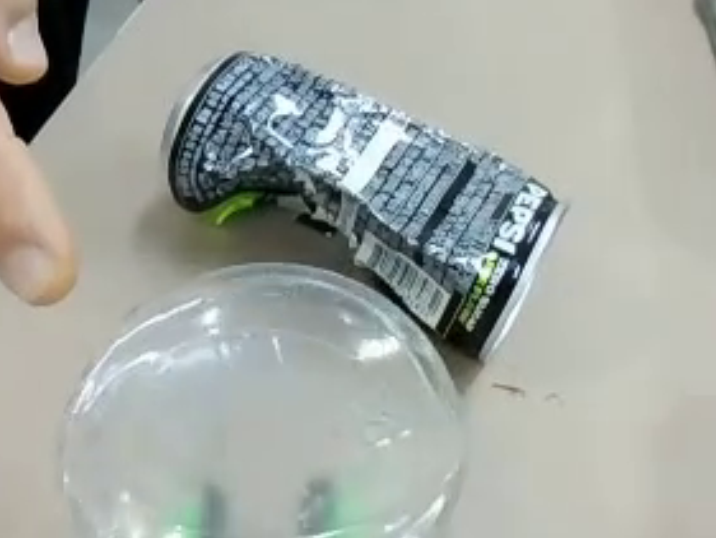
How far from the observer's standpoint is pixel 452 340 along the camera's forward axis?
0.868ft

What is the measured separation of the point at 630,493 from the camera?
9.82 inches

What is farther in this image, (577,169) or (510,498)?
(577,169)

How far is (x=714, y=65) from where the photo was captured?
1.537 ft

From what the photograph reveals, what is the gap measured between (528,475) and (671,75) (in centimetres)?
27.5

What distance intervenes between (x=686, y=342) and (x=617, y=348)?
0.097 feet

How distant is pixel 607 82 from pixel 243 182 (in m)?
0.23

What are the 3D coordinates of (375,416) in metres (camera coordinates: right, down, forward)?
(0.002, 0.017, 0.109)

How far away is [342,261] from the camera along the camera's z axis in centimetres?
28.7

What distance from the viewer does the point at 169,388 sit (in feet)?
0.36

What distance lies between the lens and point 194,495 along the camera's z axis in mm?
101

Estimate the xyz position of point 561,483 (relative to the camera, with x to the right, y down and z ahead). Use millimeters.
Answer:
(57, 58, 246)

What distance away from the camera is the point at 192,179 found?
0.864 feet

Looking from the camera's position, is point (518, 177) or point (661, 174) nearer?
point (518, 177)

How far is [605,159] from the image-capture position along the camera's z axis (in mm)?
370

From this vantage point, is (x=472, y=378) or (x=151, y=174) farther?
(x=151, y=174)

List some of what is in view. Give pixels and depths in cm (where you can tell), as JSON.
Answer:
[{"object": "black-silver can", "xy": [368, 182], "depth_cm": 25.1}, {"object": "clear plastic cup", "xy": [263, 404]}]

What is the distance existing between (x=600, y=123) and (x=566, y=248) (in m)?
0.09
